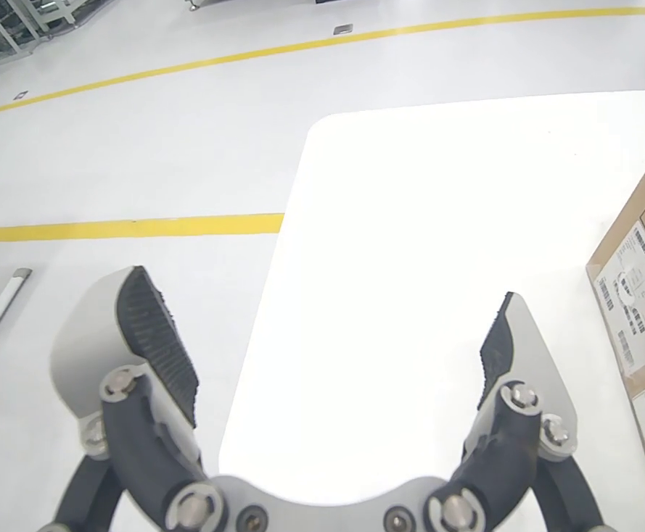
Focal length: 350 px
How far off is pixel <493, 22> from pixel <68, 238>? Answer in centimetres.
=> 241.7 centimetres.
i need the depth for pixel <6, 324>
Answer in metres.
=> 1.322 metres.
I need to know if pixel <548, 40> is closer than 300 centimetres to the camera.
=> Yes.
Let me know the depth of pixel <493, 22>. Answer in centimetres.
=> 185.2 centimetres.
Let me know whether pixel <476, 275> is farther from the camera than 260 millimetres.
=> Yes.
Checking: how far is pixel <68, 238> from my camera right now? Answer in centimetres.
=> 154.0 centimetres.
